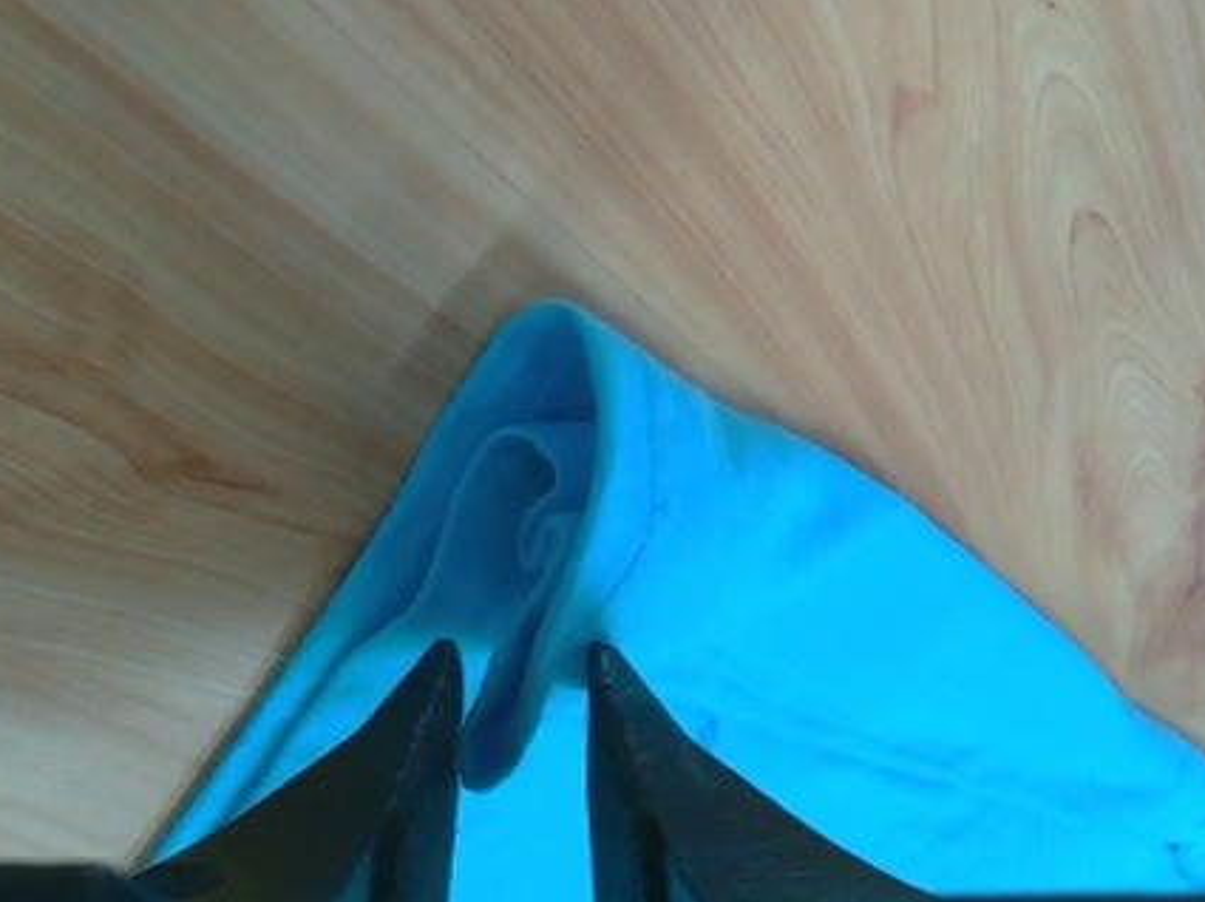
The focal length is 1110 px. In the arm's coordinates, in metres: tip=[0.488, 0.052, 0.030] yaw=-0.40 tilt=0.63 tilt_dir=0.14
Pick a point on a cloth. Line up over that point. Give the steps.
Cloth: pixel (829, 642)
Where the gripper would land: (492, 646)
Error right in the picture ≈ 0.078 m
Error up in the picture ≈ -0.035 m
Picture right, in the arm's axes = (cos(yaw), sin(yaw)) = (cos(-0.40), sin(-0.40)) = (0.921, -0.389)
Picture up, in the arm's axes = (-sin(yaw), cos(yaw)) = (0.389, 0.921)
Move = error right * picture right + error up * picture up = 0.078 * (0.921, -0.389) + (-0.035) * (0.389, 0.921) = (0.058, -0.063) m
Goal = tip + move = (0.488, 0.052) + (0.058, -0.063) = (0.546, -0.011) m
Distance to move = sqrt(0.058^2 + (-0.063)^2) = 0.086 m
Already lined up (within 0.02 m)? 0.086 >= 0.02, so no
